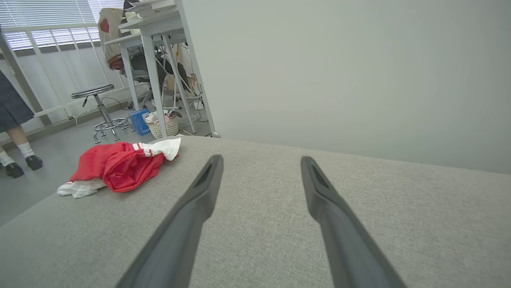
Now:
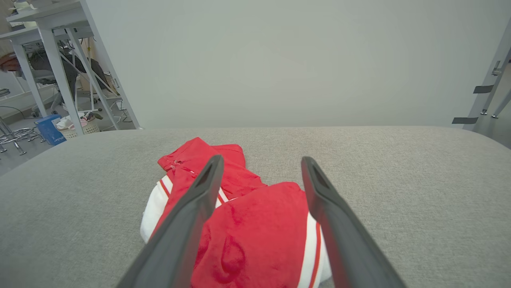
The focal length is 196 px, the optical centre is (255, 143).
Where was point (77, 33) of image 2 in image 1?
[170, 39]
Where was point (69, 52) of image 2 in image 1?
[161, 55]
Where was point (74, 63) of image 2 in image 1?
[164, 66]
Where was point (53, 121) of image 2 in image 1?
[143, 115]
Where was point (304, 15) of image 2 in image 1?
[435, 19]
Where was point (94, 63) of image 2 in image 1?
[180, 66]
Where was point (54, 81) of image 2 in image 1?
[147, 80]
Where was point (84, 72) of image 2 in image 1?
[171, 73]
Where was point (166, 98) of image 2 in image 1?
[244, 106]
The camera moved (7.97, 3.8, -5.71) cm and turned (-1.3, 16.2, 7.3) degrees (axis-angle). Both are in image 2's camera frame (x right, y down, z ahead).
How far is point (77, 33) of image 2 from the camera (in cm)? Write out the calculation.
Same point in image 1: (170, 39)
Lens distortion: too large to triangulate
Estimated depth: about 115.4 cm
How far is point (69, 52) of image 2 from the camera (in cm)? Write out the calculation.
Same point in image 1: (161, 55)
Lens distortion: too large to triangulate
Estimated depth: about 196.6 cm
